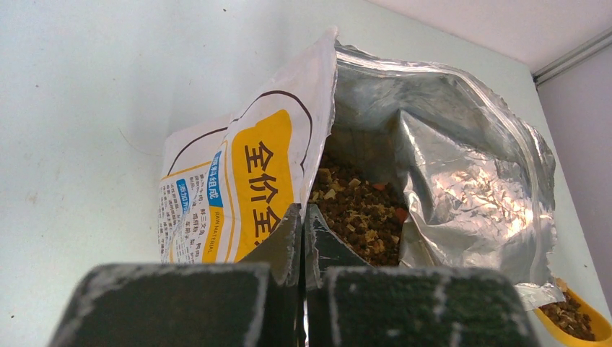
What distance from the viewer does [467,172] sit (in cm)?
22.0

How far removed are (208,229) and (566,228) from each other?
74.9cm

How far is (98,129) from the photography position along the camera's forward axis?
1.149 ft

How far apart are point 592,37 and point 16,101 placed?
1082mm

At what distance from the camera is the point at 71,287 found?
29.4 centimetres

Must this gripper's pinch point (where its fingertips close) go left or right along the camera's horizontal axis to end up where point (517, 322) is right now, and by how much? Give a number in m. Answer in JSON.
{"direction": "right", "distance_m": 0.023}

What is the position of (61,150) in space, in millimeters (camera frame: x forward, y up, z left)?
(329, 26, 264)

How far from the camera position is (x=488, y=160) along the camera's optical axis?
21.3 cm

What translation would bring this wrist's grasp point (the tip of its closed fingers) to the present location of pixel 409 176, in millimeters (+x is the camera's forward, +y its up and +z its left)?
(104, 17, -84)

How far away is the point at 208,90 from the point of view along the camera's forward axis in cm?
42.2

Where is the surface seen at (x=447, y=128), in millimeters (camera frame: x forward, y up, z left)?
(221, 32, -99)

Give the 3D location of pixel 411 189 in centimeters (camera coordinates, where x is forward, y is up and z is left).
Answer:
(25.1, -1.2, -8.4)

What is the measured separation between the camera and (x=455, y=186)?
0.22m

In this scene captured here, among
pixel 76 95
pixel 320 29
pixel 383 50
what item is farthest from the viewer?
pixel 383 50

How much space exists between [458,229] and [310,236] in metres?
0.15

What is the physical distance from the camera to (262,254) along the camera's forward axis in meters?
0.09

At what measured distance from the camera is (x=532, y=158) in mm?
192

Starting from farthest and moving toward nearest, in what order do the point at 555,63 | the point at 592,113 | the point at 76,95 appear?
the point at 555,63 → the point at 592,113 → the point at 76,95

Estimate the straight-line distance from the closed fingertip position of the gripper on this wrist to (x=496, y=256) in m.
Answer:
0.13

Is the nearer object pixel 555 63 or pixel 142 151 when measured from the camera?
pixel 142 151

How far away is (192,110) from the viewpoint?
0.40 metres

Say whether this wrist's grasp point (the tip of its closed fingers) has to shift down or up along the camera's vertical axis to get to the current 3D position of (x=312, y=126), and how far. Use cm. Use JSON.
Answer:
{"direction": "up", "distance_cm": 4.1}

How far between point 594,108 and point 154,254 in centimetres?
95.1

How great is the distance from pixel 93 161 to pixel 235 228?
0.844 ft

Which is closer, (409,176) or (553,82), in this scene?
(409,176)

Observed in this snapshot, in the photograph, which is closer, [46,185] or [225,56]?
[46,185]

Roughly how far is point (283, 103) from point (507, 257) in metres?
0.17
